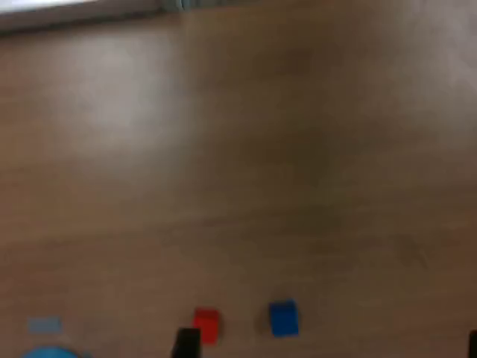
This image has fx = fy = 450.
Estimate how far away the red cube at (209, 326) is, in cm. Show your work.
Actual size ≈ 2.7 cm
Opposite edges: (192, 325), (220, 328)
Size in pixels = √((220 − 192)² + (328 − 325)²) = 28 px
Distance from the camera = focal length × actual size / size in pixels = 450 × 2.7 / 28 = 43.4 cm
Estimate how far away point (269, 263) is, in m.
0.467
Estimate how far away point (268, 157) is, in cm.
45.8
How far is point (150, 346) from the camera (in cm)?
47.3
